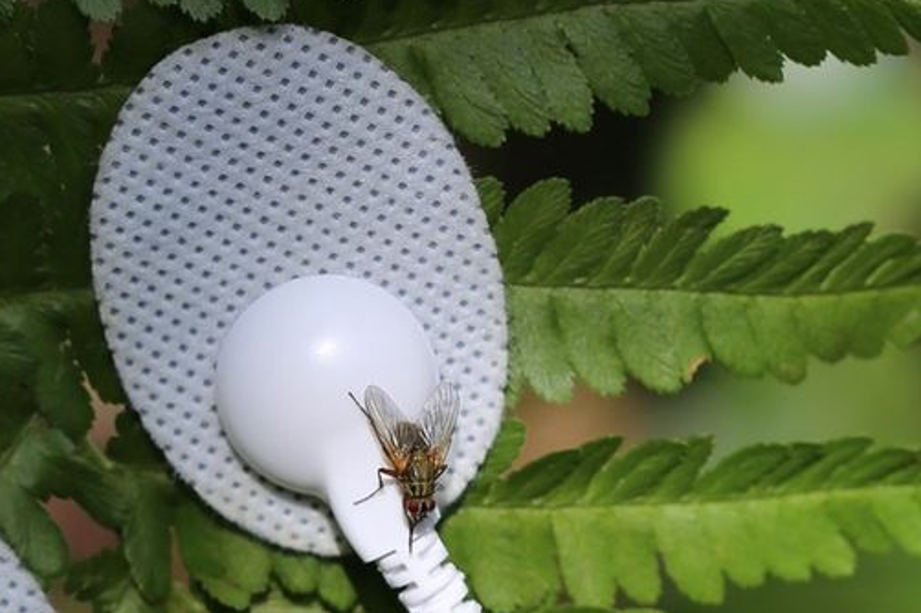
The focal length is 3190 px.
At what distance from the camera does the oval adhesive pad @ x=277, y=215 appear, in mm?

229 millimeters.

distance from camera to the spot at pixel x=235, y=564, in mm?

237 millimeters.

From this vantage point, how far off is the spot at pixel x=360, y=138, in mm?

230 millimeters.

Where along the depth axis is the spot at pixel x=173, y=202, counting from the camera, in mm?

230 millimeters.

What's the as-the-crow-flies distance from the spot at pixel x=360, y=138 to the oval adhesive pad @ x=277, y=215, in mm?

8 millimeters.

